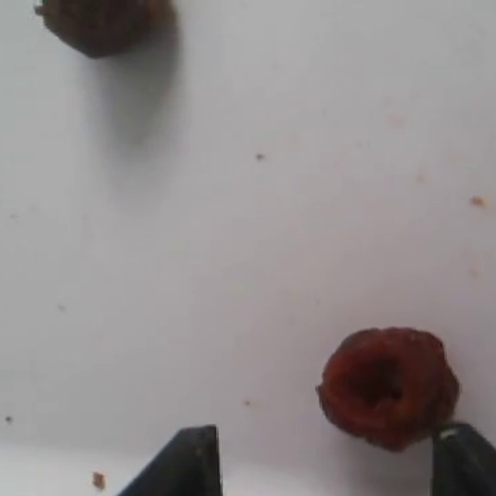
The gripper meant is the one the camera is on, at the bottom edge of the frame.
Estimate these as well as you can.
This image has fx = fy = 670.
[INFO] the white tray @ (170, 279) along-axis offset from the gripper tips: 2.1 in
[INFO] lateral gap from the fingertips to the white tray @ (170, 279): Left 1.5 in
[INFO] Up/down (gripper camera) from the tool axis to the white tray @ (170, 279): Up
